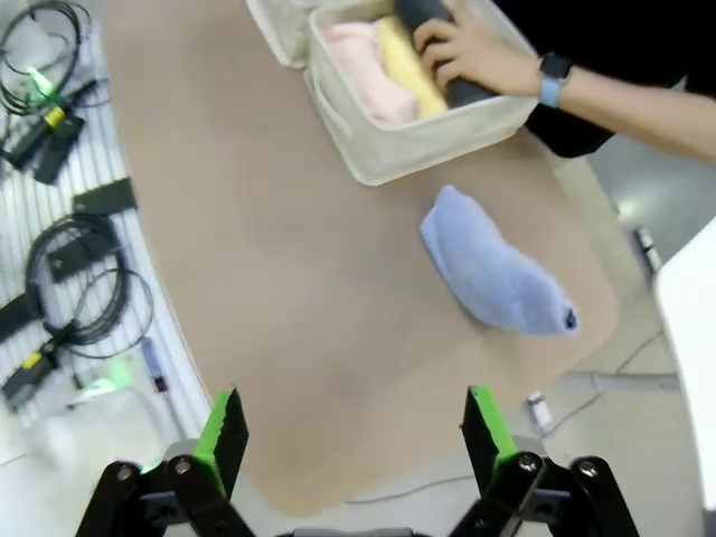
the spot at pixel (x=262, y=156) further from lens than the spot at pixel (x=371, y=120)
Yep.

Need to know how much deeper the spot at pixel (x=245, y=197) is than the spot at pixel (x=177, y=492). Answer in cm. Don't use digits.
Forty-three centimetres.

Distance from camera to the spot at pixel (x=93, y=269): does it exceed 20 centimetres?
Yep.

